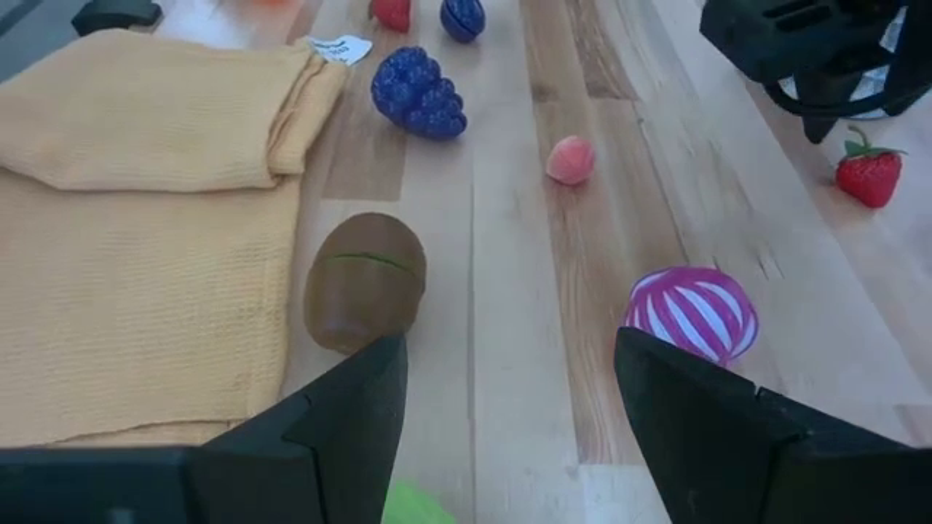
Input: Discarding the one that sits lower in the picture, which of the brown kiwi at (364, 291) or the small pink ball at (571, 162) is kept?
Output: the small pink ball
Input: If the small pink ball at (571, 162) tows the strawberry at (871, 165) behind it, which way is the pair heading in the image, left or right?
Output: left
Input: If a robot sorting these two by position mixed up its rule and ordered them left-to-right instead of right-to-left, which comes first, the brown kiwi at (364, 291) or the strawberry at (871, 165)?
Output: the brown kiwi
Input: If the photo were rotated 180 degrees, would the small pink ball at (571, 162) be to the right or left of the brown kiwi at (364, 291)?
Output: left
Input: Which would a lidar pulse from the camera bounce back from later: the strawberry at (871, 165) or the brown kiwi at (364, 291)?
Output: the strawberry
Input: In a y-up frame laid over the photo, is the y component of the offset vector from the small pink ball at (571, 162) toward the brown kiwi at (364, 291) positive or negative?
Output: negative
